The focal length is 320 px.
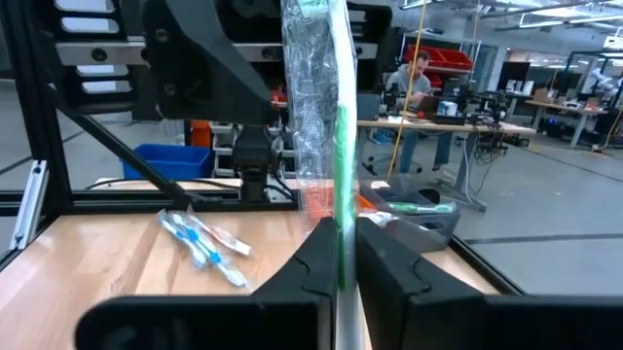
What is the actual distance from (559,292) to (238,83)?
240.9 cm

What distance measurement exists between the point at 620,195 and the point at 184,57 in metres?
5.043

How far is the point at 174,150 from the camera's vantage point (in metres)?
2.385

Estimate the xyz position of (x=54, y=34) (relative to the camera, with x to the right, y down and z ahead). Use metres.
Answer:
(-0.115, -0.063, 0.138)

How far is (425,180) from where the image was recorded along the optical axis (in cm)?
339.0

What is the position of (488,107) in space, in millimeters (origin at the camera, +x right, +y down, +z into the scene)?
(1660, -651, 2957)

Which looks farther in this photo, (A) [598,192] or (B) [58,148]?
(A) [598,192]

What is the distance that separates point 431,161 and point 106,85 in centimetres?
393.4

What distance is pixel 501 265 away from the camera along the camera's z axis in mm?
2071

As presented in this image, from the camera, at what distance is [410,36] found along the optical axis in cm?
496.3

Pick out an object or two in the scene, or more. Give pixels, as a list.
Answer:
- crinkled wrapper (310, 108)

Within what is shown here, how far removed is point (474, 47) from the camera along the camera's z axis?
5.025m

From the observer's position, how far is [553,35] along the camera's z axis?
16.290 feet

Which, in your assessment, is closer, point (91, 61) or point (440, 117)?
point (91, 61)

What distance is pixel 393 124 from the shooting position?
2.323 metres

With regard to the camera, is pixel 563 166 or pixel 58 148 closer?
pixel 58 148

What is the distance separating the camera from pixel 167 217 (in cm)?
58.8

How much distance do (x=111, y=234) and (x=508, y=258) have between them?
240.9 cm
